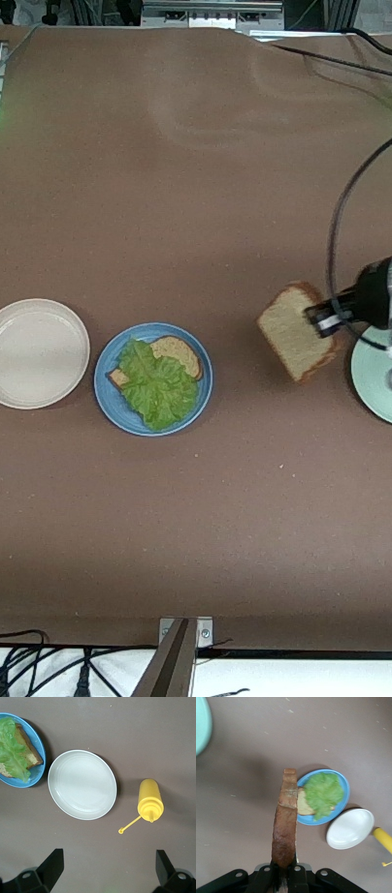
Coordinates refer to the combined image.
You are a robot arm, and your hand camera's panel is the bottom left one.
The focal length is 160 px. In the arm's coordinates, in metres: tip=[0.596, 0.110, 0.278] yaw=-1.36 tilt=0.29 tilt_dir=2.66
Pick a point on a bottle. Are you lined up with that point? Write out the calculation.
Bottle: at (150, 799)
Spot straight below the gripper: (135, 784)
Offset right in the picture ≈ 0.038 m
Offset up in the picture ≈ 0.008 m, ignoring height (the point only appears below the landing spot because of the viewpoint)
Picture right, in the arm's axes = (cos(yaw), sin(yaw)) = (cos(-1.36), sin(-1.36)) = (0.209, -0.978)
Picture up, in the arm's axes = (-sin(yaw), cos(yaw)) = (0.978, 0.209)
Move = offset right × picture right + offset up × picture up = 0.038 × (0.209, -0.978) + 0.008 × (0.978, 0.209) = (0.016, -0.035) m
New position = tip + move = (0.596, 0.110) + (0.016, -0.035) = (0.612, 0.075) m
Length of the move = √(0.016² + (-0.035)²) = 0.038 m
Lined up (within 0.02 m)? 0.038 ≥ 0.02, so no
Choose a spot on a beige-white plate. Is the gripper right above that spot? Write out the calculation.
Beige-white plate: at (82, 784)
Spot straight below the gripper: (135, 784)
Offset right in the picture ≈ -0.150 m
Offset up in the picture ≈ -0.006 m
Picture right, in the arm's axes = (cos(yaw), sin(yaw)) = (cos(-1.36), sin(-1.36)) = (0.209, -0.978)
Picture up, in the arm's axes = (-sin(yaw), cos(yaw)) = (0.978, 0.209)
Move = offset right × picture right + offset up × picture up = -0.150 × (0.209, -0.978) + (-0.006) × (0.978, 0.209) = (-0.037, 0.145) m
New position = tip + move = (0.596, 0.110) + (-0.037, 0.145) = (0.559, 0.255) m
Length of the move = √((-0.037)² + 0.145²) = 0.150 m
Lined up (within 0.02 m)? 0.150 ≥ 0.02, so no
